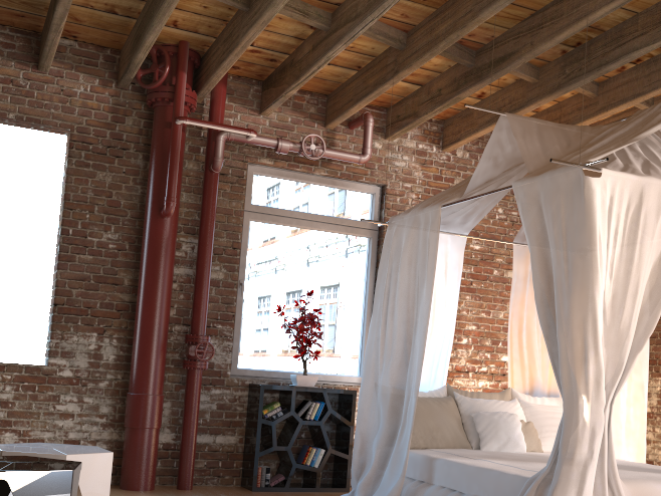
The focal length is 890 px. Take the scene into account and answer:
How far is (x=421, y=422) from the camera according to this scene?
6067 millimetres

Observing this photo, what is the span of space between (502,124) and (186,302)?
2984 mm

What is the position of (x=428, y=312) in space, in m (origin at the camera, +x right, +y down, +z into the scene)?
(0.63, 0.42, 5.68)

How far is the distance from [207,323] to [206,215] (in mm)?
883

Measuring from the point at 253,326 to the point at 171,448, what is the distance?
3.95 ft

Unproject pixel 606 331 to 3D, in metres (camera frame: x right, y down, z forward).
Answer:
(1.42, 0.43, 4.49)

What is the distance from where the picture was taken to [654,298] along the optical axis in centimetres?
458

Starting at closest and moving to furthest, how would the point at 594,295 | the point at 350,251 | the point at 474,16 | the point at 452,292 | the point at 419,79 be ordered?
the point at 594,295 → the point at 474,16 → the point at 452,292 → the point at 419,79 → the point at 350,251

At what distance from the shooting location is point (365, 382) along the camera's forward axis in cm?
627

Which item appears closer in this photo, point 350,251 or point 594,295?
point 594,295

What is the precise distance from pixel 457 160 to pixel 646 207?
3.82 meters

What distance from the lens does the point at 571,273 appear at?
448 centimetres

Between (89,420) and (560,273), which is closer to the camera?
(560,273)

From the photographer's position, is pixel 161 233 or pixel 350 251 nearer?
pixel 161 233

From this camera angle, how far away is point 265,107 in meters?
7.44

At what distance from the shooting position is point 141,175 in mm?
7129

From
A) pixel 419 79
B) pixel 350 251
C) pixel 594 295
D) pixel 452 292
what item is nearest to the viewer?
pixel 594 295

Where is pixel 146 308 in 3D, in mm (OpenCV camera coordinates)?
(-1386, 463, 6738)

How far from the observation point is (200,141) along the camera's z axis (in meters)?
7.35

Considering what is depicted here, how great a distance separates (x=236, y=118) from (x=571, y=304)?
12.8ft

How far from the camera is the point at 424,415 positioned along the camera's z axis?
20.1 feet

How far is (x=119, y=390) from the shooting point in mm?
6876

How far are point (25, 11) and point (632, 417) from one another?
5311 mm
